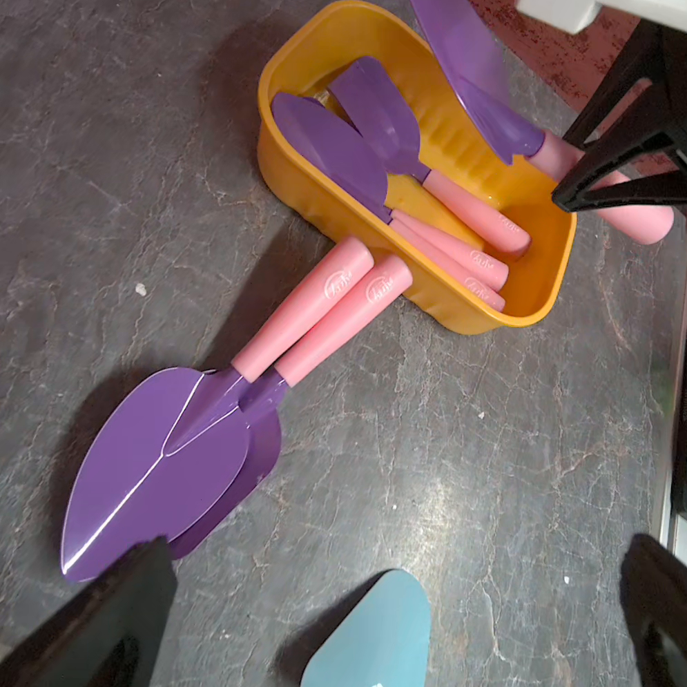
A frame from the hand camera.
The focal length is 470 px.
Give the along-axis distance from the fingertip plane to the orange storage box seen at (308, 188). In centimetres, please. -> 22.8 cm
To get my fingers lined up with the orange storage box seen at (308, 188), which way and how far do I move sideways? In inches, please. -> Left 2.1 in
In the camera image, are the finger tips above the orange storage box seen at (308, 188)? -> No
